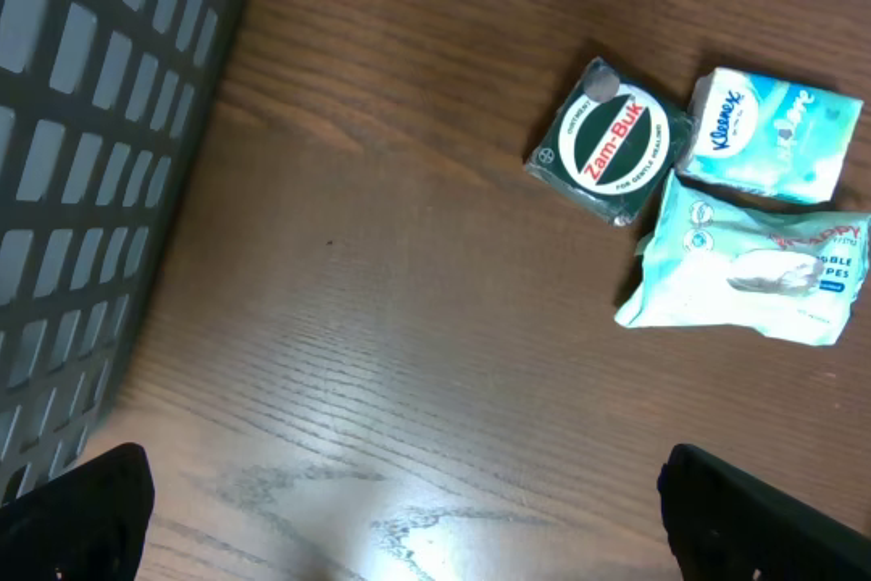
[request] lateral delta fingertips to the grey lattice basket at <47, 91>
(in millimeters) Reply in plain English.
[reply] The left/right displacement of the grey lattice basket relative to the tool tip is 104mm to the left.
[request] how far left or right do the fingers have to go to be in line with the Kleenex pack at <775, 129>
(in millimeters) Reply in plain English.
[reply] The TCP must translate sideways to align with the Kleenex pack at <775, 129>, by 186mm to the right.
[request] how far is the grey lattice basket in front of gripper along the direction its pointing
(in millimeters) Reply in plain English.
[reply] Counting only the direction the gripper points, the grey lattice basket is ahead of the jaw tips by 94mm.
